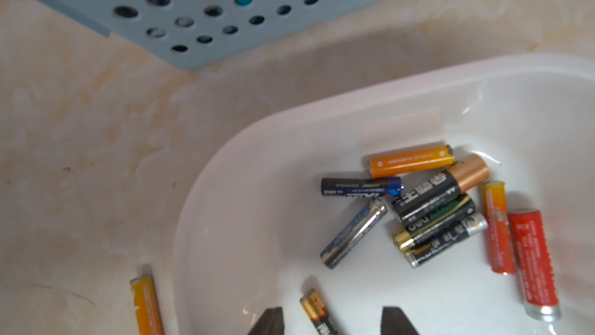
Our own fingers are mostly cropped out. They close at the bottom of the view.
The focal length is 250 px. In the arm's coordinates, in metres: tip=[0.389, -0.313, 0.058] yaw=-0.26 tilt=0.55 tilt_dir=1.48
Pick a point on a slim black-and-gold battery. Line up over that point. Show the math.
Slim black-and-gold battery: at (310, 300)
Where the gripper would land: (339, 280)
Error right in the image ≈ -0.016 m
Error up in the image ≈ -0.009 m
Image right, in the arm's axes = (cos(yaw), sin(yaw)) = (cos(-0.26), sin(-0.26)) = (0.966, -0.257)
Image up, in the arm's axes = (-sin(yaw), cos(yaw)) = (0.257, 0.966)
Move = error right × image right + error up × image up = -0.016 × (0.966, -0.257) + (-0.009) × (0.257, 0.966) = (-0.018, -0.005) m
Target = tip + move = (0.389, -0.313) + (-0.018, -0.005) = (0.371, -0.318) m
Length of the move = √((-0.018)² + (-0.005)²) = 0.019 m
Lined up already (within 0.02 m)? 0.019 < 0.02, so yes
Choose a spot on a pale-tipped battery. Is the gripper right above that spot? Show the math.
Pale-tipped battery: at (367, 218)
Where the gripper would land: (339, 280)
Error right in the image ≈ 0.016 m
Error up in the image ≈ 0.033 m
Image right, in the arm's axes = (cos(yaw), sin(yaw)) = (cos(-0.26), sin(-0.26)) = (0.966, -0.257)
Image up, in the arm's axes = (-sin(yaw), cos(yaw)) = (0.257, 0.966)
Move = error right × image right + error up × image up = 0.016 × (0.966, -0.257) + 0.033 × (0.257, 0.966) = (0.024, 0.028) m
Target = tip + move = (0.389, -0.313) + (0.024, 0.028) = (0.413, -0.285) m
Length of the move = √(0.024² + 0.028²) = 0.037 m
Lined up (within 0.02 m)? 0.037 ≥ 0.02, so no
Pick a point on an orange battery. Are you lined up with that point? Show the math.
Orange battery: at (141, 285)
Where the gripper would land: (339, 280)
Error right in the image ≈ -0.117 m
Error up in the image ≈ -0.004 m
Image right, in the arm's axes = (cos(yaw), sin(yaw)) = (cos(-0.26), sin(-0.26)) = (0.966, -0.257)
Image up, in the arm's axes = (-sin(yaw), cos(yaw)) = (0.257, 0.966)
Move = error right × image right + error up × image up = -0.117 × (0.966, -0.257) + (-0.004) × (0.257, 0.966) = (-0.114, 0.026) m
Target = tip + move = (0.389, -0.313) + (-0.114, 0.026) = (0.275, -0.287) m
Length of the move = √((-0.114)² + 0.026²) = 0.117 m
Lined up (within 0.02 m)? 0.117 ≥ 0.02, so no
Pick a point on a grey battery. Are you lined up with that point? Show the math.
Grey battery: at (474, 224)
Where the gripper would land: (339, 280)
Error right in the image ≈ 0.069 m
Error up in the image ≈ 0.031 m
Image right, in the arm's axes = (cos(yaw), sin(yaw)) = (cos(-0.26), sin(-0.26)) = (0.966, -0.257)
Image up, in the arm's axes = (-sin(yaw), cos(yaw)) = (0.257, 0.966)
Move = error right × image right + error up × image up = 0.069 × (0.966, -0.257) + 0.031 × (0.257, 0.966) = (0.075, 0.012) m
Target = tip + move = (0.389, -0.313) + (0.075, 0.012) = (0.464, -0.301) m
Length of the move = √(0.075² + 0.012²) = 0.076 m
Lined up (within 0.02 m)? 0.076 ≥ 0.02, so no
